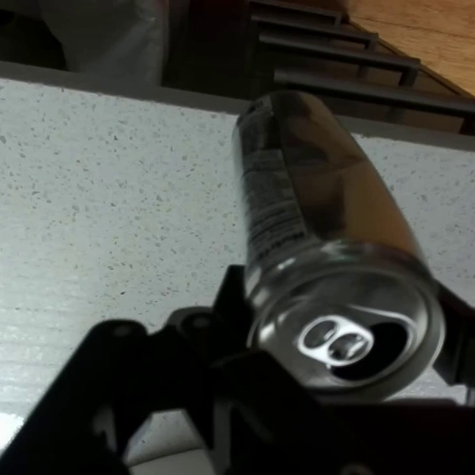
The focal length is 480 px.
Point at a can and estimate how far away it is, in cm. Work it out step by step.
Pixel: (338, 281)
Endpoints: (247, 251), (414, 239)
Size in pixels = sqrt((414 - 247)**2 + (251 - 239)**2) = 167 px
Actual size ~ 5.0 cm
Distance = focal length * actual size / size in pixels = 480 * 5.0 / 167 = 14.4 cm
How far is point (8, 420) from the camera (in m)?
0.433
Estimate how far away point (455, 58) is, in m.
1.197
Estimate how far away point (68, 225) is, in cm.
33.0
